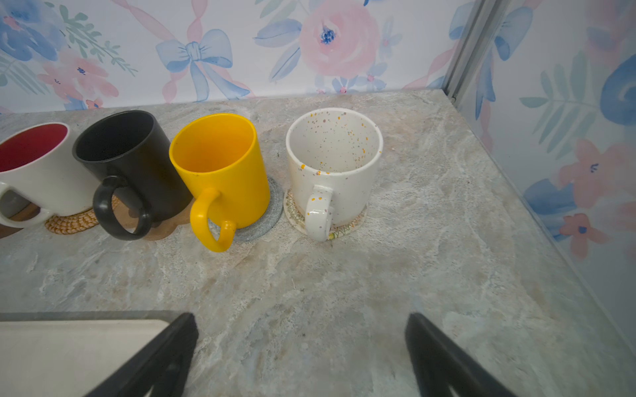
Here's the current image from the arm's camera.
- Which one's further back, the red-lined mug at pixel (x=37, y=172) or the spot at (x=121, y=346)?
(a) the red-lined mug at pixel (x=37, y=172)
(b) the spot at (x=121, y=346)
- (a) the red-lined mug at pixel (x=37, y=172)
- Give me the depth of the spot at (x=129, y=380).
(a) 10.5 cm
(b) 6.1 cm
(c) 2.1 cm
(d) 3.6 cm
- (b) 6.1 cm
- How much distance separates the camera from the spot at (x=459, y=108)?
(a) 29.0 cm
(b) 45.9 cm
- (b) 45.9 cm
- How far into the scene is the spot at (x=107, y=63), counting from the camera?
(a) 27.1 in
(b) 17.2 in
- (b) 17.2 in
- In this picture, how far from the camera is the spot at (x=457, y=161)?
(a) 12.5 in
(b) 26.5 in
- (a) 12.5 in
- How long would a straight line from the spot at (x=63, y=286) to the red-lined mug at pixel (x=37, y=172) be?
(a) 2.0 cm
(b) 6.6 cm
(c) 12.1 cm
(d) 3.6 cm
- (c) 12.1 cm
